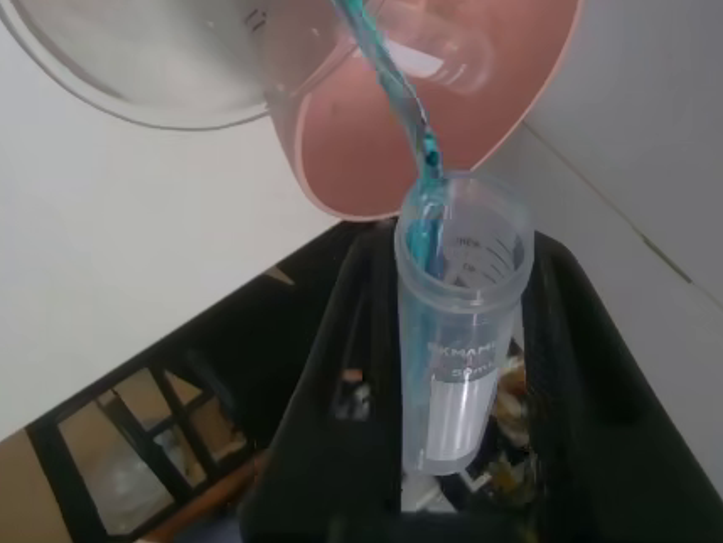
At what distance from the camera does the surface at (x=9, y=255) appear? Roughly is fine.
260 millimetres.
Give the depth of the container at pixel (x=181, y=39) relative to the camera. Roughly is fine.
227 millimetres.
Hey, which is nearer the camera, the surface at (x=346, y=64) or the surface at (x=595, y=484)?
The surface at (x=595, y=484).
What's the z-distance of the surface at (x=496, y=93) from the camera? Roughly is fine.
286 millimetres.
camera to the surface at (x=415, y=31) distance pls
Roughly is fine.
279 millimetres.
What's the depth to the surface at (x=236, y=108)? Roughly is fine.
271 millimetres.
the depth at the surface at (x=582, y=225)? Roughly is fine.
447 millimetres.
